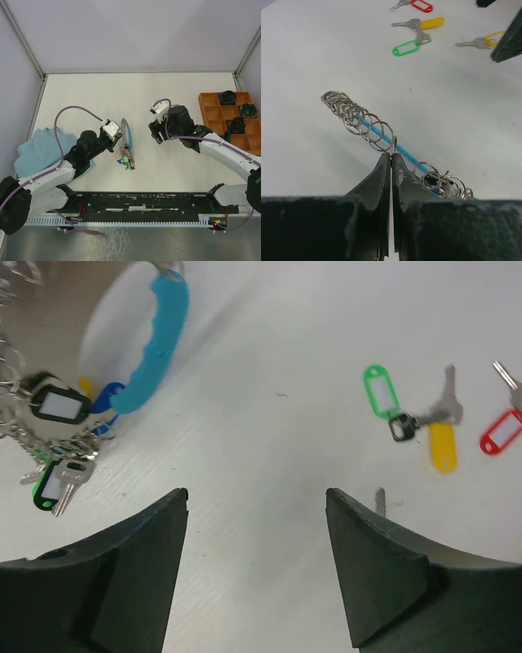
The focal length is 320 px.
Identify the one closer to the camera: the blue sleeve at (159, 342) or point (94, 634).
Answer:
point (94, 634)
From the camera's point of view, is point (283, 450) more than 100 millimetres away?
Answer:
yes
Roughly how far is the blue sleeve at (159, 342) from point (131, 464) in the actual scene (millimeters)? Leave out the unit.
Answer:
102
What's the camera depth reading for point (468, 377) (millimeters)? Leave out the unit.
Answer:
278
